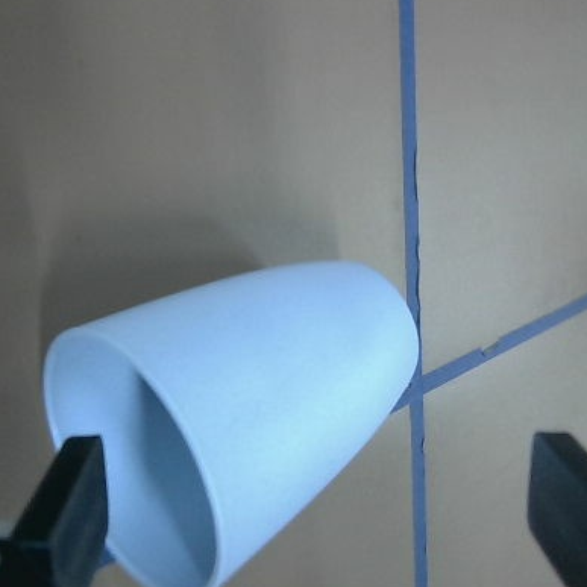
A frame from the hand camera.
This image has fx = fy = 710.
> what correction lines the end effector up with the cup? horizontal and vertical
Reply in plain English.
In the wrist camera view, aligning the jaws with the cup takes a move of 0.8 in left and 0.2 in up.
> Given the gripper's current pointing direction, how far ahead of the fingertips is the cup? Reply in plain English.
Only counting the approach direction, the cup is forward of the fingertip plane by 0.9 in.
